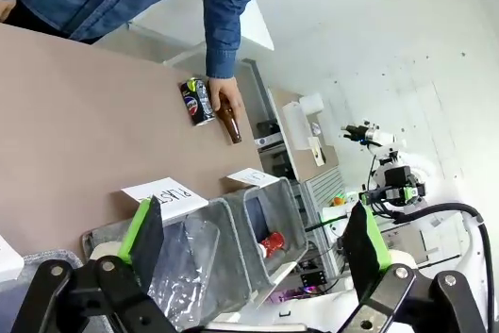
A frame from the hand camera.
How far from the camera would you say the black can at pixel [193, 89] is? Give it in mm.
815mm
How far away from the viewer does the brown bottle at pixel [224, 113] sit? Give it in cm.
93.2cm
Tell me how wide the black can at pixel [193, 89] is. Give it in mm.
55mm
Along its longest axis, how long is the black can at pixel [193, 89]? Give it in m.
0.112m
